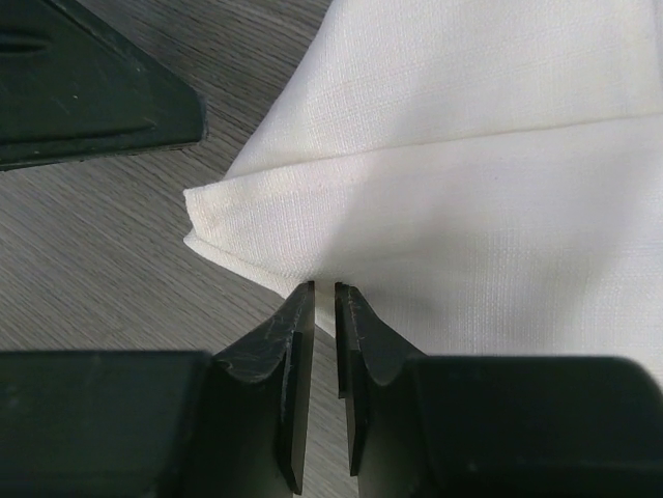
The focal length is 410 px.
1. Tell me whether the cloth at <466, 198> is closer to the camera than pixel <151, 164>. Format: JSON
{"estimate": true}
